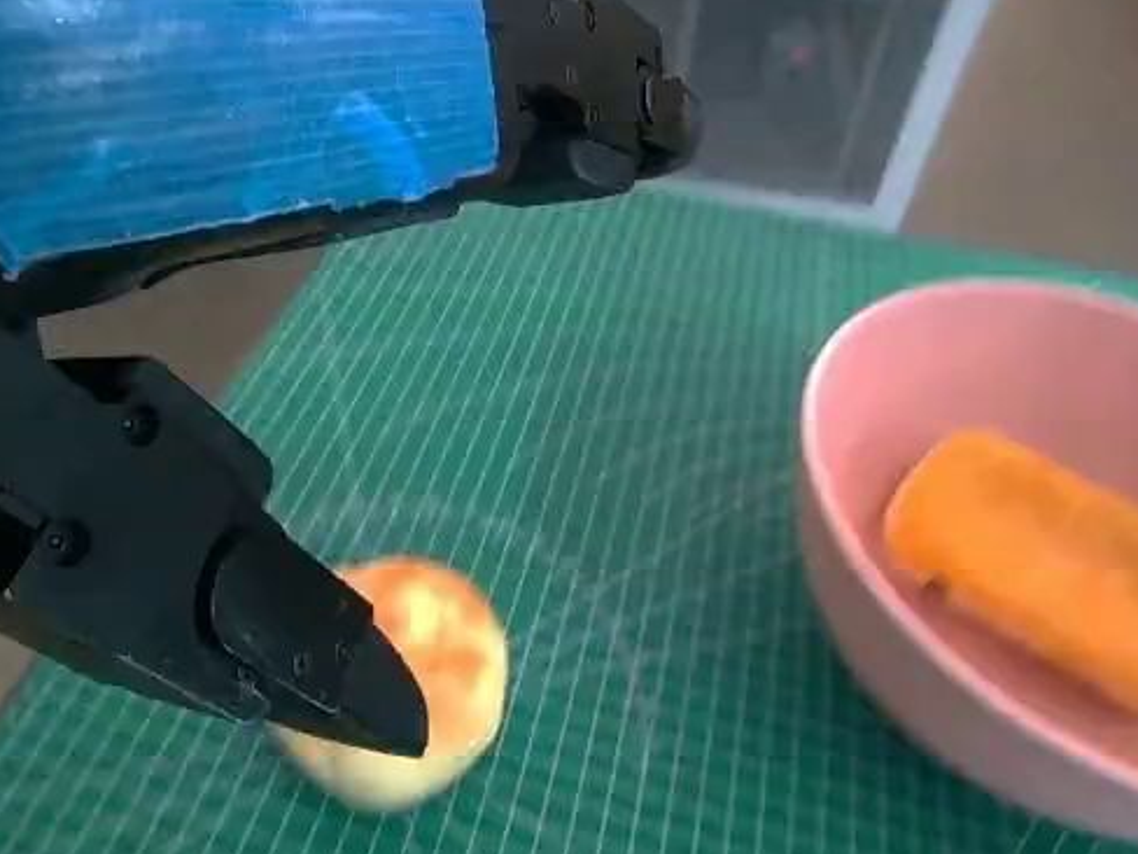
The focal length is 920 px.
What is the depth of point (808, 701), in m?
0.32
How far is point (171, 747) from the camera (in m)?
0.30
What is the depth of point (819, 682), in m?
0.33
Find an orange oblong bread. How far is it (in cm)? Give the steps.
Location: (1059, 568)
Edges: (1019, 646), (1111, 491)
Span in the image = sqrt((1111 - 1019)**2 + (646 - 491)**2) = 180 px
True span ~ 5.7 cm
Distance = focal length * true span / span in the image = 920 * 5.7 / 180 = 29.1 cm
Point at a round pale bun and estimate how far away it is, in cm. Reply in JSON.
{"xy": [462, 668], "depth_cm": 27.7}
